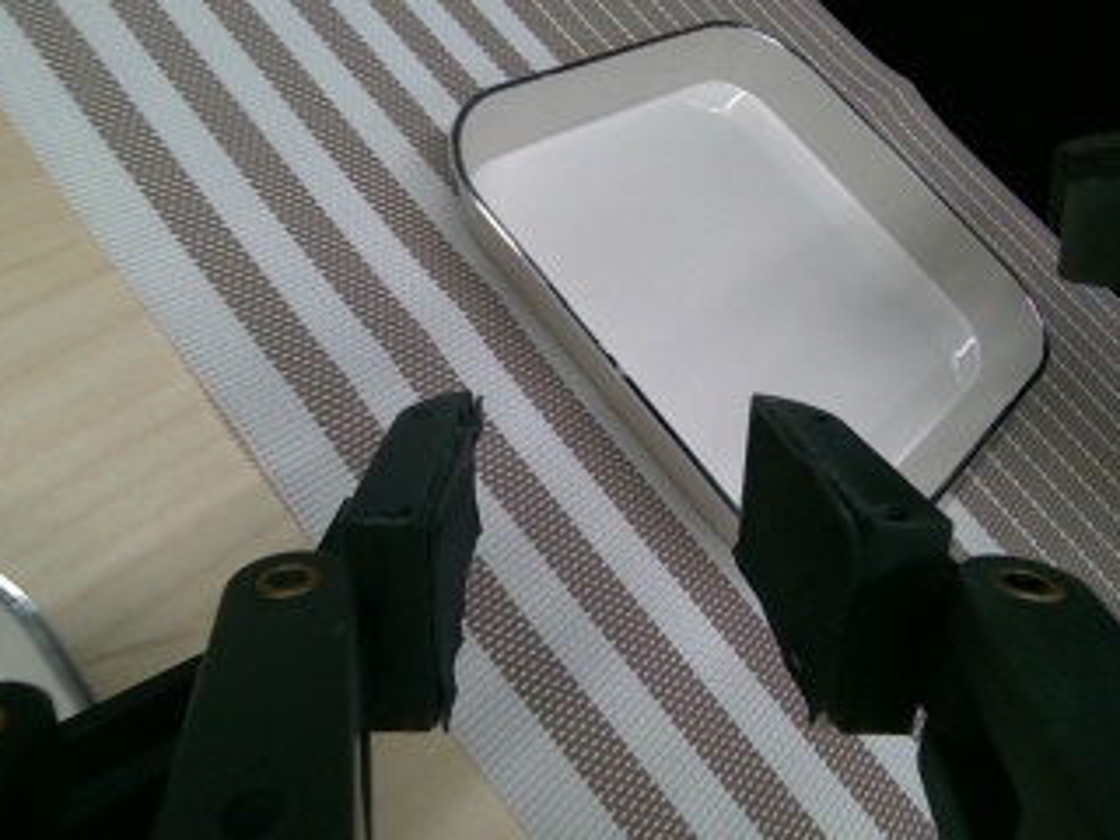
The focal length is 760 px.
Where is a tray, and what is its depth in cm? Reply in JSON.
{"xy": [736, 257], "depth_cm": 23.2}
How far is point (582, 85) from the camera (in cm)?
22.9
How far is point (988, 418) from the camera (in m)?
0.22
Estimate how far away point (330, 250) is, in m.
0.18
